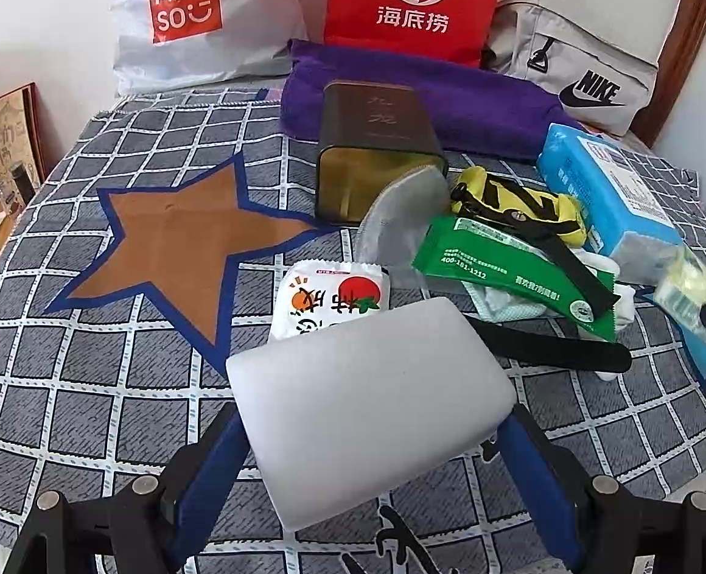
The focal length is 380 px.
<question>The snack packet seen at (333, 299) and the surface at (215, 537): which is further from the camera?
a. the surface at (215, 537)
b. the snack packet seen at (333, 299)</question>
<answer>b</answer>
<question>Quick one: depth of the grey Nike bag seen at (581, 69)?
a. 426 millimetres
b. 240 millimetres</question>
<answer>a</answer>
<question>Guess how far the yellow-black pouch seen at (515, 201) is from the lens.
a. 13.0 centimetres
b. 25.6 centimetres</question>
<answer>b</answer>
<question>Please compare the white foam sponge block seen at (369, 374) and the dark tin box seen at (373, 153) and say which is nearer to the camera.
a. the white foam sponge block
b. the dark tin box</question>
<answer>a</answer>
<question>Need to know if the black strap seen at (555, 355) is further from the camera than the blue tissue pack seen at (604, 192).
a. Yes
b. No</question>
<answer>b</answer>
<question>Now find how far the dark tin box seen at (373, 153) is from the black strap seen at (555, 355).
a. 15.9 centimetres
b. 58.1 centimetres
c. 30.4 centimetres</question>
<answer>a</answer>
